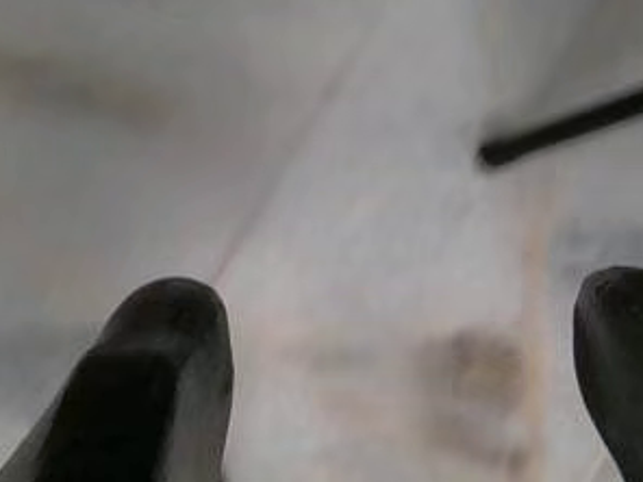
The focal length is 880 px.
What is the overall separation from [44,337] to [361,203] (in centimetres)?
25.4

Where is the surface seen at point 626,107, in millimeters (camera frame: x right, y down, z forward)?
(214, -94, 614)

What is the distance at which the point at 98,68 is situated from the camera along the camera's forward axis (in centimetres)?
64.9

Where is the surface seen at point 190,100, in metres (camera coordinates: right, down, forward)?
(-0.098, -0.105, 0.655)

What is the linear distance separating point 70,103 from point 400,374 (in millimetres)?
319

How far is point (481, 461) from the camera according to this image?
0.664m

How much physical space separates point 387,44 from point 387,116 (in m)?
0.057

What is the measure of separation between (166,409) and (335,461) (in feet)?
1.973

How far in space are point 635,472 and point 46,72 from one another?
0.620 m

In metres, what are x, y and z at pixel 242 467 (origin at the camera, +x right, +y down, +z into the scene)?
(-0.058, 0.167, 0.643)

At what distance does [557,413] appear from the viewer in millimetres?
675

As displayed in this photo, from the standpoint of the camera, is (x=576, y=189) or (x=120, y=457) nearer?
(x=120, y=457)

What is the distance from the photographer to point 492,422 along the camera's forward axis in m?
0.667

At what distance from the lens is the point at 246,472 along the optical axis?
2.108ft

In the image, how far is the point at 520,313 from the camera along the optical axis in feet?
2.220

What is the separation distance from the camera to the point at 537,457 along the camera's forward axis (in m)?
0.670

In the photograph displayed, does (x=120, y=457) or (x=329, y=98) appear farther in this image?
(x=329, y=98)

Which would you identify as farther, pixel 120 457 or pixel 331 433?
pixel 331 433

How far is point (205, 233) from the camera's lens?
649 millimetres

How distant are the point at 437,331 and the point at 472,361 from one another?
0.035m

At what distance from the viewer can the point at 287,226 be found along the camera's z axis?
2.159ft
